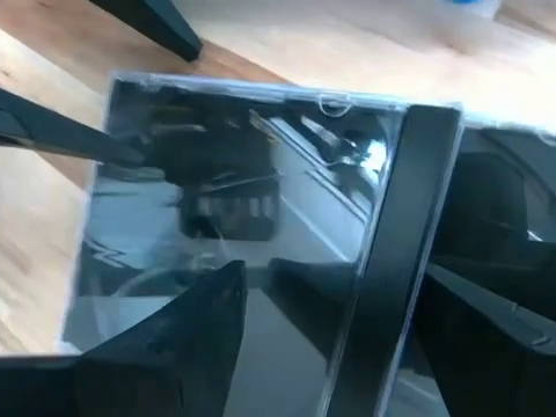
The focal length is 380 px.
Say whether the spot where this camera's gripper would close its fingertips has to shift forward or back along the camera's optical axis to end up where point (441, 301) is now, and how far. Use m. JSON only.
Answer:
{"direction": "back", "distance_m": 0.027}

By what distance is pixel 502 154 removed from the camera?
0.351ft

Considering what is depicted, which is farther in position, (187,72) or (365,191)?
(187,72)

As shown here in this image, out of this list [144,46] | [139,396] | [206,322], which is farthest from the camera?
[144,46]

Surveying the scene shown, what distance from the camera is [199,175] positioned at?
0.454 ft

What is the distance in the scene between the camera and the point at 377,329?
9.9cm

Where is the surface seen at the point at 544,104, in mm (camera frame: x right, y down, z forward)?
(79, -31, 107)

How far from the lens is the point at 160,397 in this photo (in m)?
0.05

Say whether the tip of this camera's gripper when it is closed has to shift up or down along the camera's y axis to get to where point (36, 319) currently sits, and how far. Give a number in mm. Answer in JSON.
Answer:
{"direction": "down", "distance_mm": 37}

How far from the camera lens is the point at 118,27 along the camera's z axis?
0.18 m

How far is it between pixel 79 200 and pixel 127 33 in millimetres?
82

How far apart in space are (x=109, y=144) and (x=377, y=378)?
0.12m

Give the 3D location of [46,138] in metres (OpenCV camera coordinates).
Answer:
(-0.077, -0.023, 0.127)

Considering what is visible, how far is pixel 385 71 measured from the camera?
0.13 metres

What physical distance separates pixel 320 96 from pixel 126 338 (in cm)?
8.8

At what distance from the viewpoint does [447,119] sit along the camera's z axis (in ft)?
0.30

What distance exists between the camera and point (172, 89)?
14.9cm

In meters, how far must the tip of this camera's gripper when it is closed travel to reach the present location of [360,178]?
0.03

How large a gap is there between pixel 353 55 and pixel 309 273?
0.256 ft

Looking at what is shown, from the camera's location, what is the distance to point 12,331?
0.20 metres

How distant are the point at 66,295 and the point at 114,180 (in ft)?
0.23

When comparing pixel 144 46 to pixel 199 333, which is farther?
pixel 144 46

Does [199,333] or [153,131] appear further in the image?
[153,131]

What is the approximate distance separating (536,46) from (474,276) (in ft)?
0.23

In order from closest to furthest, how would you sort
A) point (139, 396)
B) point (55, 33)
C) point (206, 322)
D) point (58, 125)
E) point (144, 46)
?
point (139, 396), point (206, 322), point (58, 125), point (144, 46), point (55, 33)

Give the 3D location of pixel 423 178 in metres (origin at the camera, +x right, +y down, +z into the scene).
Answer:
(0.037, -0.008, 0.094)

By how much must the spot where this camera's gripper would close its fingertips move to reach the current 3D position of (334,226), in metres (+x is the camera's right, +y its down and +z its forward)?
(0.002, -0.014, 0.004)
